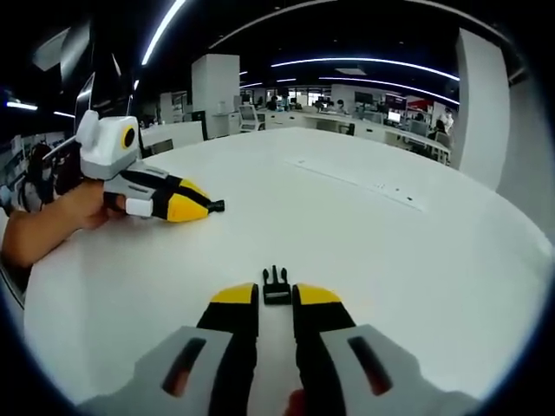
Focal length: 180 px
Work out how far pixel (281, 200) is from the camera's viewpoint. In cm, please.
The camera is 24.5 cm from pixel (281, 200).
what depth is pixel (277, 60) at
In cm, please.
Looks like 433.4 cm.
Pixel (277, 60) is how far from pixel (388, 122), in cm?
Estimated: 373.9 cm.
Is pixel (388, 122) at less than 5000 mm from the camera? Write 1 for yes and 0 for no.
1
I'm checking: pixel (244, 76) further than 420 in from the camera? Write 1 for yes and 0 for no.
0
